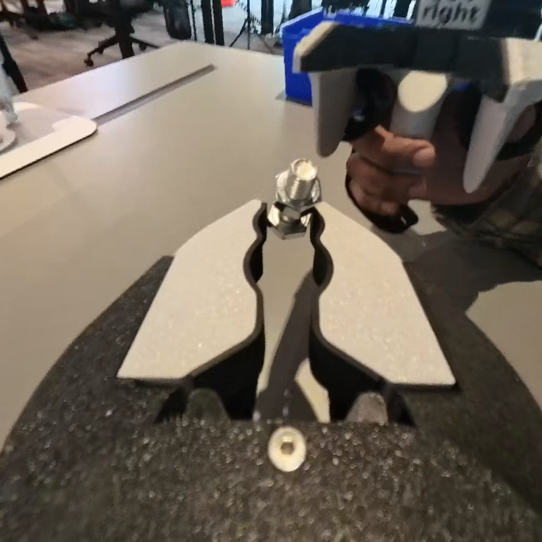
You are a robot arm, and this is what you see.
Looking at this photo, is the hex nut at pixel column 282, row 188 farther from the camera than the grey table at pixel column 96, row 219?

no

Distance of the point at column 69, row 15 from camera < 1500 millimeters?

no

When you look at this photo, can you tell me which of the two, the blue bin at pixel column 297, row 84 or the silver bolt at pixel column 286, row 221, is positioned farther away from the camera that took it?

The blue bin is further away.

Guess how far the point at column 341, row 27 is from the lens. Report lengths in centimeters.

About 10.5 centimeters from the camera.

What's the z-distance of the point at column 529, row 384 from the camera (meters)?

0.204 meters.

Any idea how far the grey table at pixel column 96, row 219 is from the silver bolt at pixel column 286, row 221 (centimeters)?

Estimated: 25.0 centimeters.

